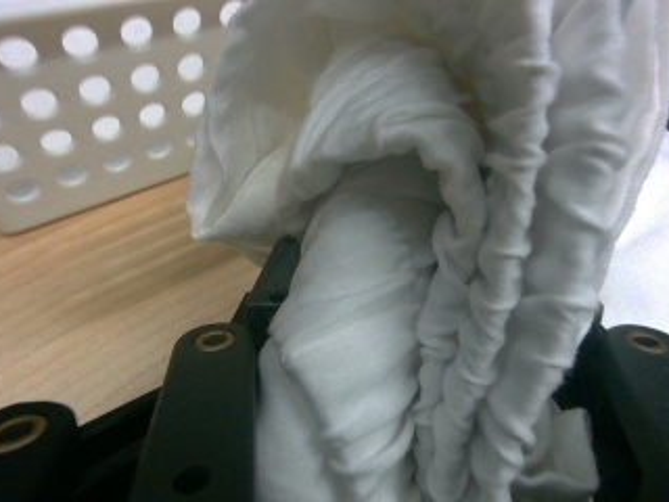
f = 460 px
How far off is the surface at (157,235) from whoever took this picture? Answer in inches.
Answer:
About 6.9 in.
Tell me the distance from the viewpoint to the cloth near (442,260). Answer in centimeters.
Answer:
Roughly 7.1 cm.
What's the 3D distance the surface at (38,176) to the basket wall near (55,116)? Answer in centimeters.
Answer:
2.4 cm
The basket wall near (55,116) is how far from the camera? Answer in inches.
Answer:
Roughly 5.4 in from the viewpoint.
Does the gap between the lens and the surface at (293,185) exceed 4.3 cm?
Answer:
yes
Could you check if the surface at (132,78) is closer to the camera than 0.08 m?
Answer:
no
